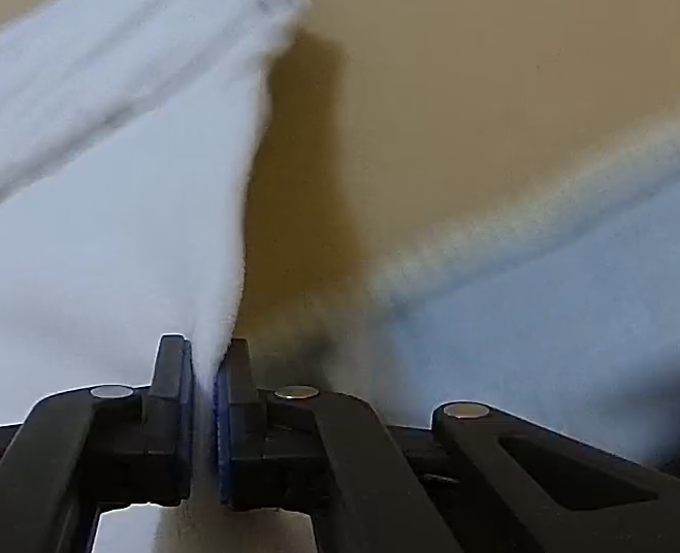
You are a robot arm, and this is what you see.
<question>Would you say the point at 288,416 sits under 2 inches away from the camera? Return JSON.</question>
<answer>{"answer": false}</answer>
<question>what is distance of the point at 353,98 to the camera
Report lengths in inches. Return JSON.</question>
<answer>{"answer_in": 16.8}</answer>
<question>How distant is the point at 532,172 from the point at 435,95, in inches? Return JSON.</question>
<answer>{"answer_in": 3.2}</answer>
